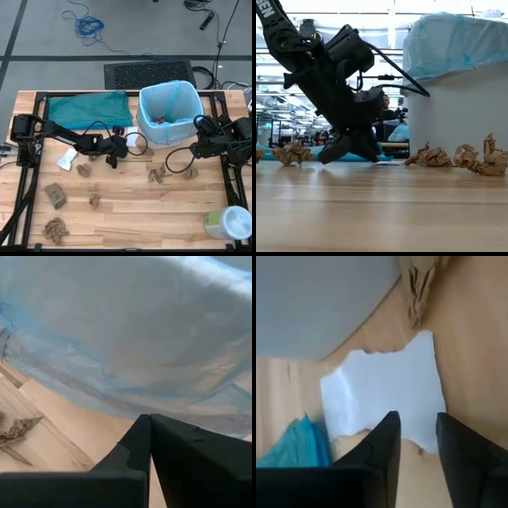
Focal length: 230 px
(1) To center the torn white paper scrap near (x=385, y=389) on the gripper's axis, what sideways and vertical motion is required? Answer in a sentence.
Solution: You'd go 20 millimetres left and 5 millimetres up.
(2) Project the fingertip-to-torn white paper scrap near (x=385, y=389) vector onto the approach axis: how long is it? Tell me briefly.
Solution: 34 millimetres forward.
